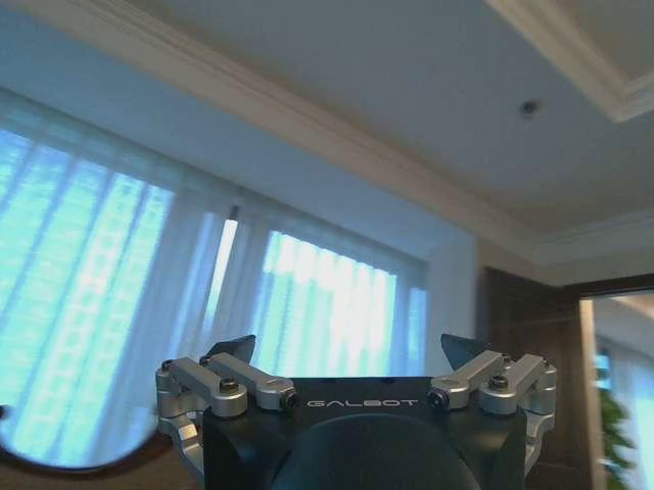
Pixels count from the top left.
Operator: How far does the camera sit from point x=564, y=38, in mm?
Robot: The z-distance from the camera to point x=564, y=38 is 1584 mm.
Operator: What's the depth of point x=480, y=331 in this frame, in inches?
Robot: In camera coordinates, point x=480, y=331 has a depth of 93 in.
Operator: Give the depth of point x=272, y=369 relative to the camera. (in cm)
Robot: Measured from the camera, point x=272, y=369 is 257 cm away.
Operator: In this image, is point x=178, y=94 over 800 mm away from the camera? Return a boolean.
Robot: true
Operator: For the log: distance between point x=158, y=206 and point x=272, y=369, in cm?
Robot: From point x=158, y=206 to point x=272, y=369 it is 124 cm.
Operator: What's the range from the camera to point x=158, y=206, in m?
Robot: Looking through the camera, point x=158, y=206 is about 2.48 m away.
